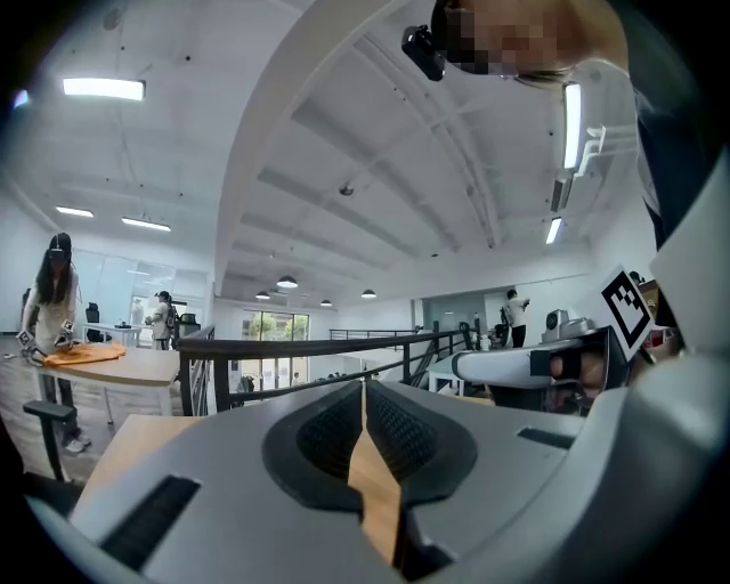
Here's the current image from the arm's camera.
Find the depth of the spot at pixel (507, 272). Answer: Roughly 4.61 m.
Find the depth of the spot at pixel (445, 226). Answer: Roughly 4.43 m.
Find the depth of the spot at pixel (505, 242). Answer: Roughly 4.64 m.
Find the depth of the spot at pixel (256, 322). Answer: Roughly 6.91 m.
Find the depth of the spot at pixel (273, 144). Answer: Roughly 2.04 m.
Find the depth of the spot at pixel (351, 169). Answer: Roughly 2.73 m.
What distance separates the spot at pixel (354, 209) from the camera? Answer: It's 3.92 m away.
Work out how far the spot at pixel (256, 322) is from the spot at pixel (505, 242). Answer: Approximately 10.20 m.
